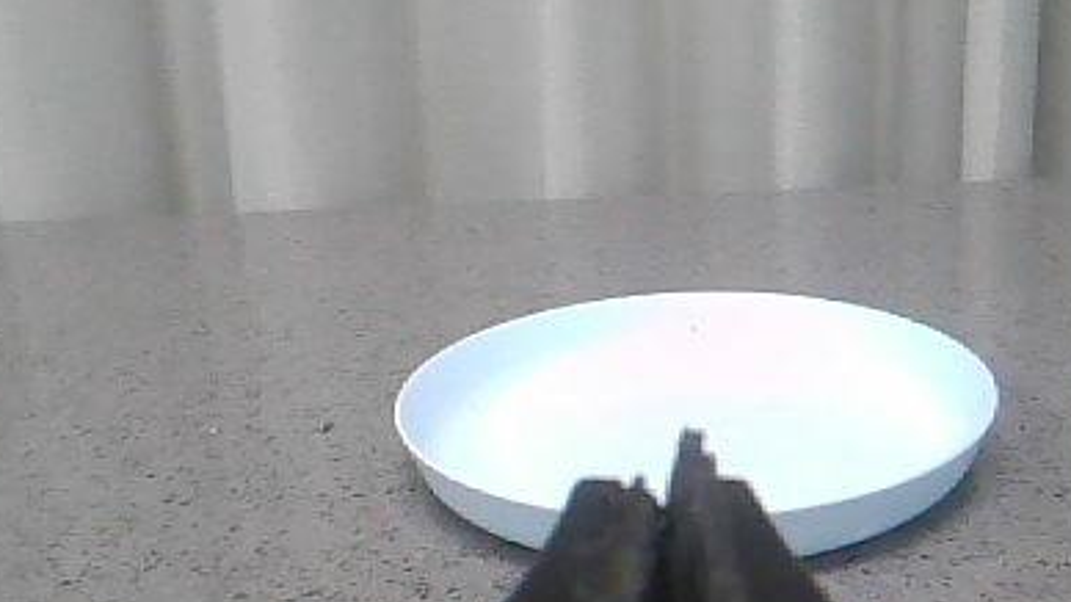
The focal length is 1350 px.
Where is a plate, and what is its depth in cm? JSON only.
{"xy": [851, 412], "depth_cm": 45.2}
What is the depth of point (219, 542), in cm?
37.9
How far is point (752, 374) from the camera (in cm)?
48.8
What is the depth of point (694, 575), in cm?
10.3
